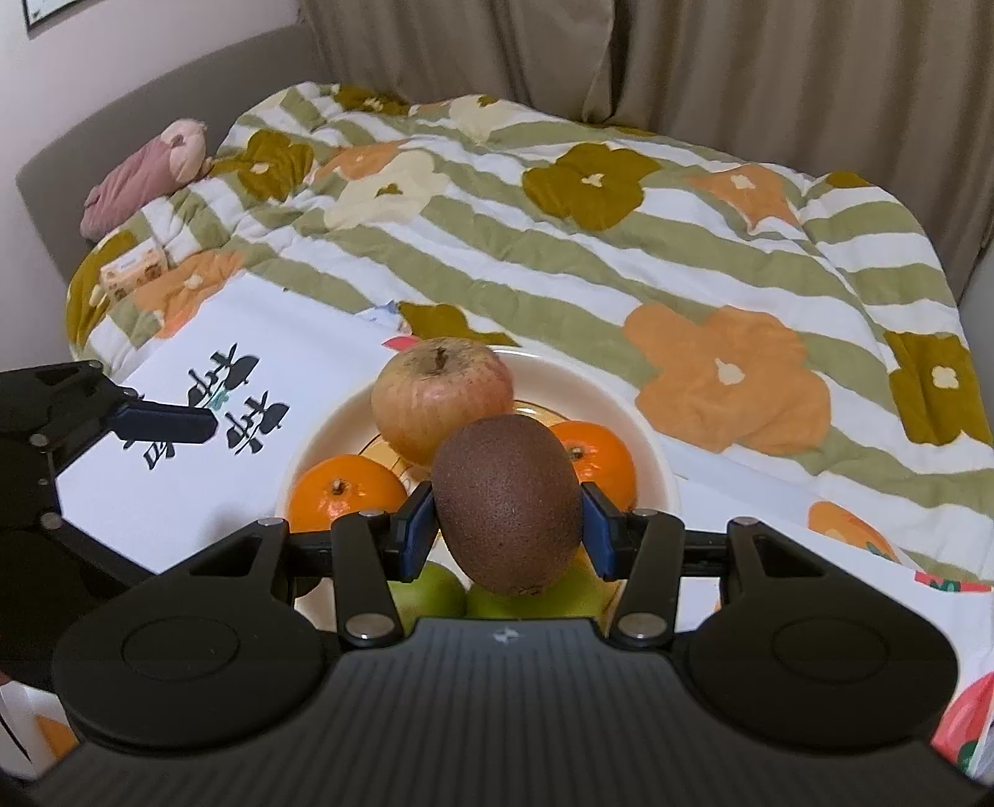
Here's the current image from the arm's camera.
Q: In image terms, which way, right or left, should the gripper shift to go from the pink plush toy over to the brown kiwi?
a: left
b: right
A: b: right
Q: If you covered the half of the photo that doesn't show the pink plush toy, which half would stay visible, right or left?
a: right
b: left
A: b: left
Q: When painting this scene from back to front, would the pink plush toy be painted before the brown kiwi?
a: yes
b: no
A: a: yes
